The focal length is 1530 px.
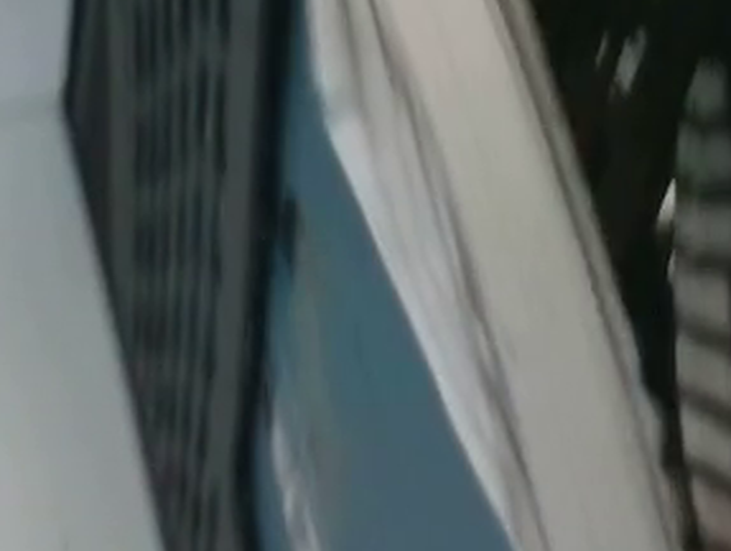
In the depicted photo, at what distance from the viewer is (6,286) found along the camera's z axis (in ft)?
1.59

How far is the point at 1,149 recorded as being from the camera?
50.0 centimetres

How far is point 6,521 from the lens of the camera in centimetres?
46.0

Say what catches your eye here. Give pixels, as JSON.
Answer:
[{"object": "teal book", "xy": [385, 519]}]

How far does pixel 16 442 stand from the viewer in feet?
1.54

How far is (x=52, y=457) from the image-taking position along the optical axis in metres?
0.47

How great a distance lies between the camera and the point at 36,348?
0.48 m
